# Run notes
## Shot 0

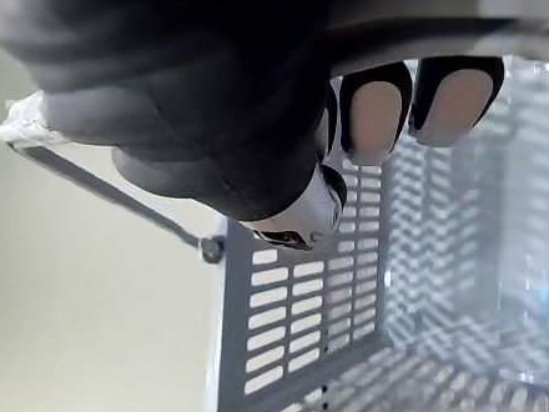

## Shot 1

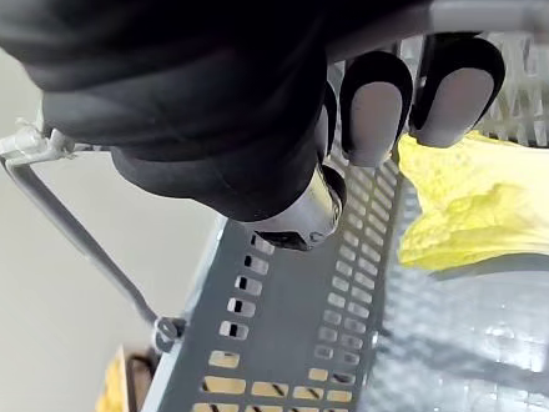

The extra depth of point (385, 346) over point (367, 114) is 20.6 cm.
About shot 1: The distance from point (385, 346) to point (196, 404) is 17.1 cm.
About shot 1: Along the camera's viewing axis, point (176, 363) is 19.3 cm out.
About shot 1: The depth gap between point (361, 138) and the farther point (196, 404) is 9.0 cm.
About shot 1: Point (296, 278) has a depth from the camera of 25.0 cm.
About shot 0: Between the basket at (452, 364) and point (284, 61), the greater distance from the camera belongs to the basket at (452, 364).
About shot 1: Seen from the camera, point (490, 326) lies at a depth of 26.4 cm.
